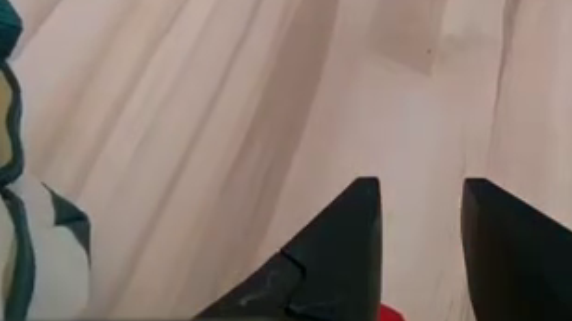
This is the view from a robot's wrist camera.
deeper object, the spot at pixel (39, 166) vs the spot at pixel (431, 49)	spot at pixel (431, 49)
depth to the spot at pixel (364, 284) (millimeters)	80
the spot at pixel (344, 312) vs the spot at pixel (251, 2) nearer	spot at pixel (344, 312)
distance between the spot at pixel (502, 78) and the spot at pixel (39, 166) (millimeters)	279
